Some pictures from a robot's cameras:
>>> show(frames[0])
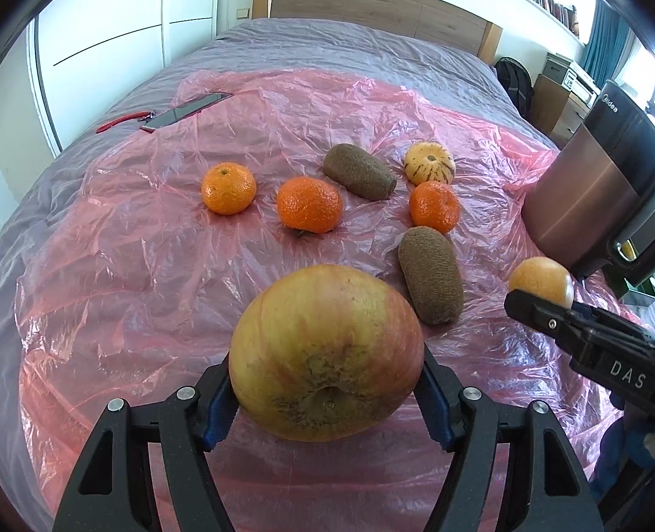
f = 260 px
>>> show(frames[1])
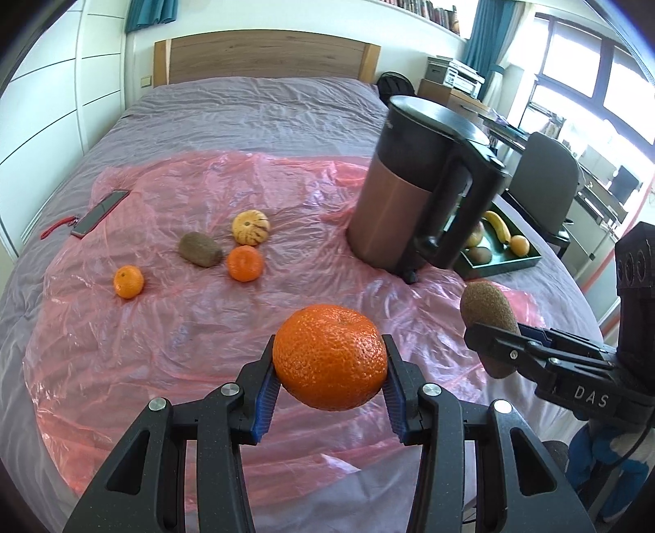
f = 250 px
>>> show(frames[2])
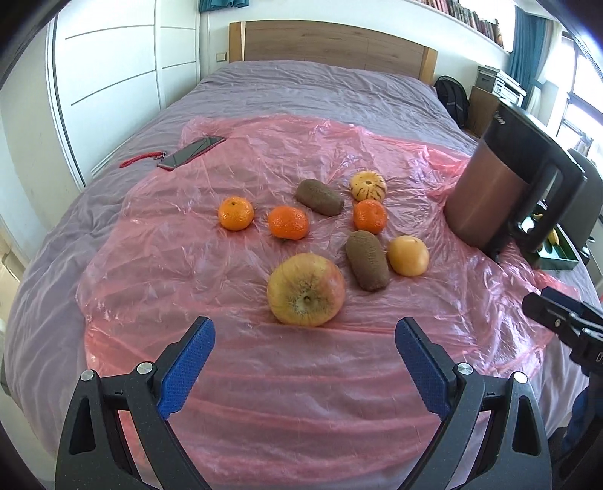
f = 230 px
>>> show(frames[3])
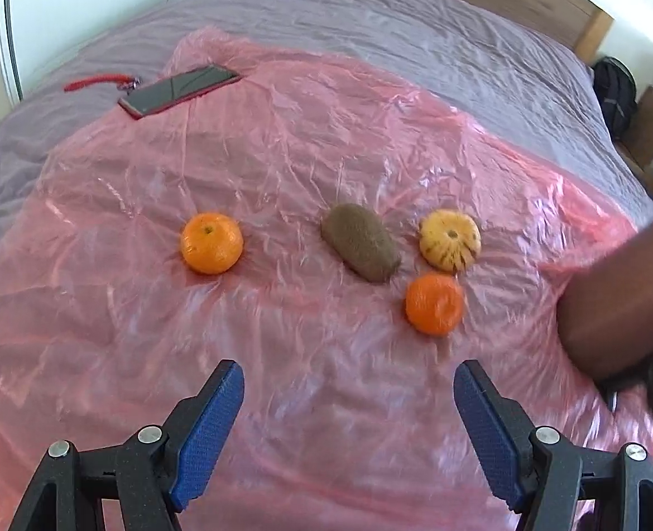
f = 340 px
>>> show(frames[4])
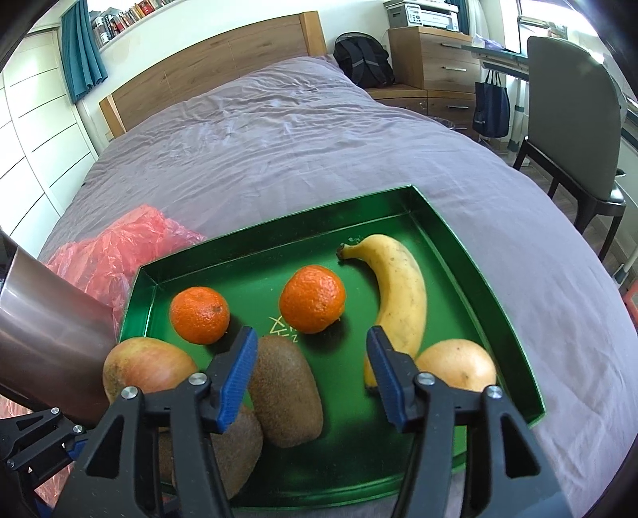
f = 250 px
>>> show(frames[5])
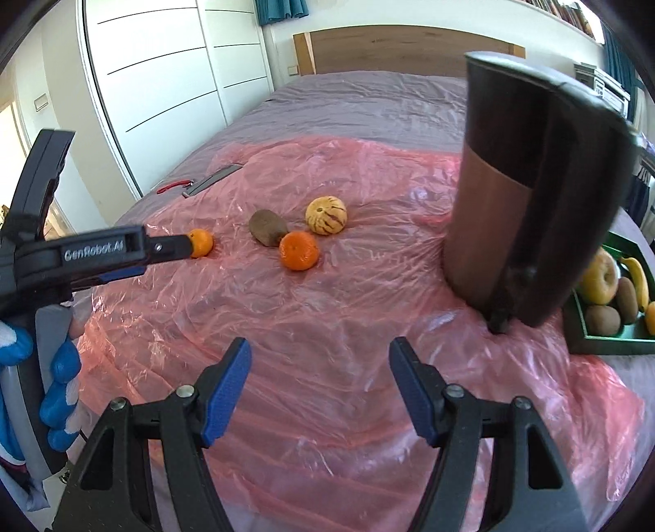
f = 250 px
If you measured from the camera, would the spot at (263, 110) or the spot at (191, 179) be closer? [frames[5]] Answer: That would be the spot at (191, 179).
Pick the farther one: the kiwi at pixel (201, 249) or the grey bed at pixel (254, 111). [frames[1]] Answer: My answer is the grey bed.
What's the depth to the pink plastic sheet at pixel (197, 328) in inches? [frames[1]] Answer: I'd say 9.6 inches.
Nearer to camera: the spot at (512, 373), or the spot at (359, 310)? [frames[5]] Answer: The nearer one is the spot at (512, 373).
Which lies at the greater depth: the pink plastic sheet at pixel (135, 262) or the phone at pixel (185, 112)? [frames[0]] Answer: Probably the phone.
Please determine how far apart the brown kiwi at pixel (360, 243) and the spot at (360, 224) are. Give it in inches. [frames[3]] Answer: About 0.6 inches apart.
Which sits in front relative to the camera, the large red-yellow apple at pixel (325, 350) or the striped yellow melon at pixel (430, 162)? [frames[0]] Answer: Pretty sure it's the large red-yellow apple.
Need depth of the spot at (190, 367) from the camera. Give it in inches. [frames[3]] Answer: It's roughly 7.5 inches from the lens.
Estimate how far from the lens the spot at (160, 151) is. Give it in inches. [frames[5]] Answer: About 33.9 inches.
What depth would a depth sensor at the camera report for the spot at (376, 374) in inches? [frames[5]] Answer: Around 7.5 inches.
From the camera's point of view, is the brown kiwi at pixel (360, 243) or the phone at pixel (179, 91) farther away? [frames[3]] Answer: The phone, I'd say.
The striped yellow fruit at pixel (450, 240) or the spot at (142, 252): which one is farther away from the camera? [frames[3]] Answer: The farther one is the striped yellow fruit at pixel (450, 240).
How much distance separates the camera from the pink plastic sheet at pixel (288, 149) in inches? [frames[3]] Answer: Roughly 11.9 inches from the viewpoint.
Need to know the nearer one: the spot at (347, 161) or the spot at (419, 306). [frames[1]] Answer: The spot at (419, 306) is in front.
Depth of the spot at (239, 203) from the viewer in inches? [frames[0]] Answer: The depth is 7.4 inches.
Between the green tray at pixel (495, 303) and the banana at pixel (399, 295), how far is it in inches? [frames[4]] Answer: They're about 2.7 inches apart.
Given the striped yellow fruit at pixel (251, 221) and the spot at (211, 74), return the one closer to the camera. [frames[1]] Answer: The striped yellow fruit at pixel (251, 221), by the look of it.
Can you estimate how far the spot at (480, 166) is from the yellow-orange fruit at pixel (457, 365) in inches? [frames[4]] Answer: Around 12.1 inches, point to point.
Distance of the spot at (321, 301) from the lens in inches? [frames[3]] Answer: I'd estimate 9.2 inches.
